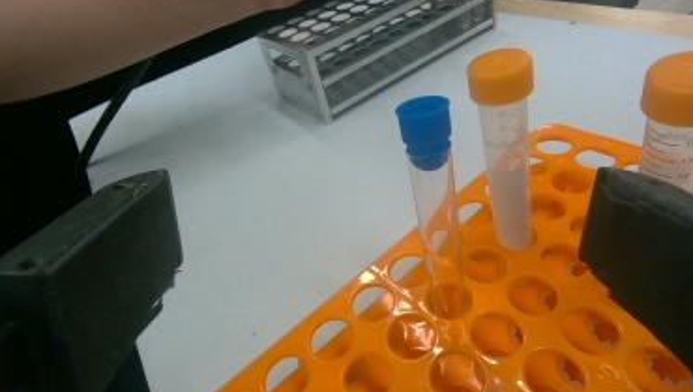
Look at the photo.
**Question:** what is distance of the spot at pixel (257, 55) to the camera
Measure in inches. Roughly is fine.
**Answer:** 22 in

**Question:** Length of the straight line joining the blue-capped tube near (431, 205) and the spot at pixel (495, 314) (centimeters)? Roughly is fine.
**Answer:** 5 cm

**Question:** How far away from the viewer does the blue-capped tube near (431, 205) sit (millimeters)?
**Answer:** 139 mm

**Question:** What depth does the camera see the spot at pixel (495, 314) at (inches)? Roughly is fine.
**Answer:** 6 in

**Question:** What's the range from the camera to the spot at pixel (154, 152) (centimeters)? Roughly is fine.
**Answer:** 42 cm

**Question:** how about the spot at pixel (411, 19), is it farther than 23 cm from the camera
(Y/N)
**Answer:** Y

